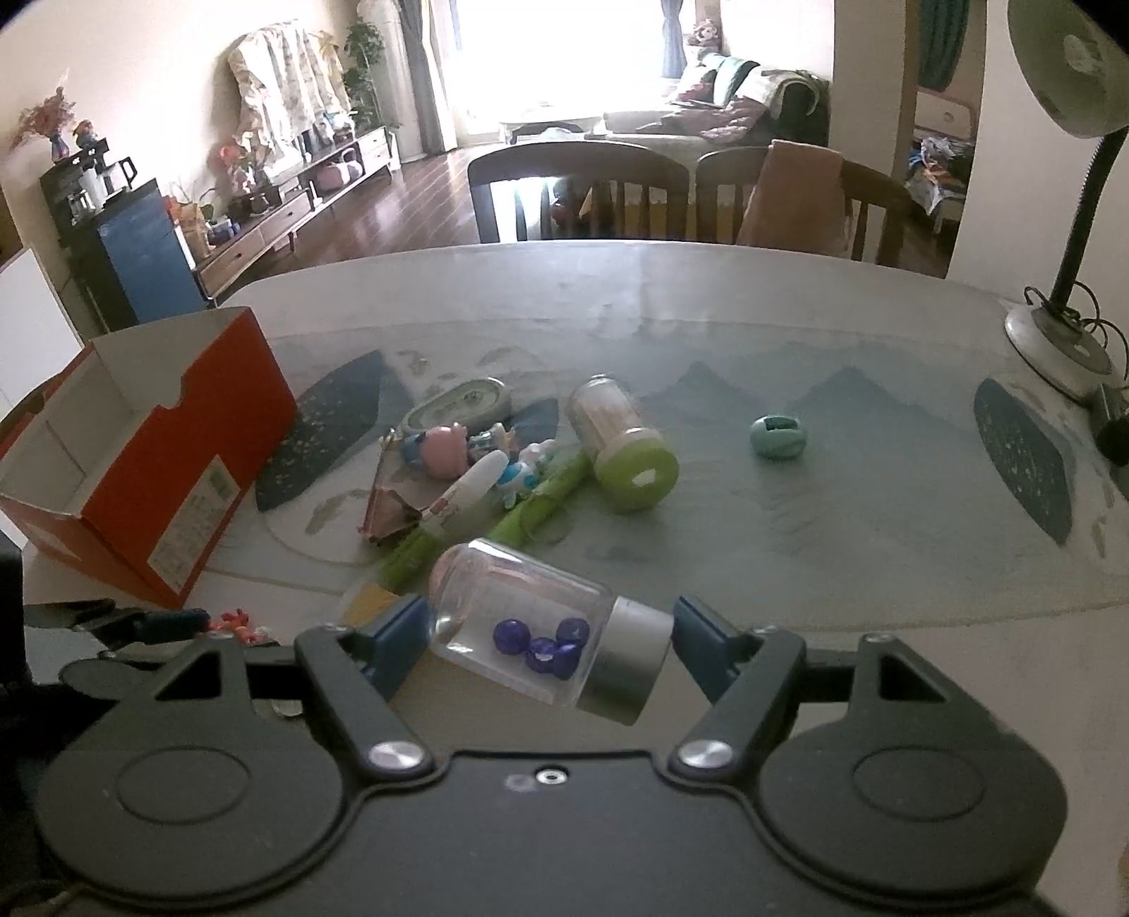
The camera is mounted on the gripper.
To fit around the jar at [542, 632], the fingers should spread 3.5 cm.
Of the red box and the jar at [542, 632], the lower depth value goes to the jar.
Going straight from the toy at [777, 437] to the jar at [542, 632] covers 24.3 cm.
